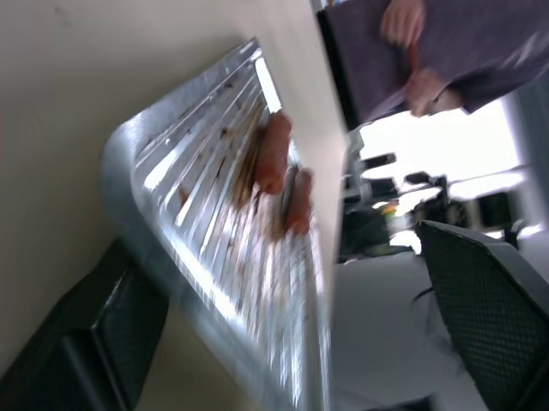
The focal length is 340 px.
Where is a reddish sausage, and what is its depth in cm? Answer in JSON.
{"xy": [271, 164], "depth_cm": 16.0}
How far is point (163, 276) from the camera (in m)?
0.07
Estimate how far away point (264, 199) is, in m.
0.16
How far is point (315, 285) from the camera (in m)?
0.22
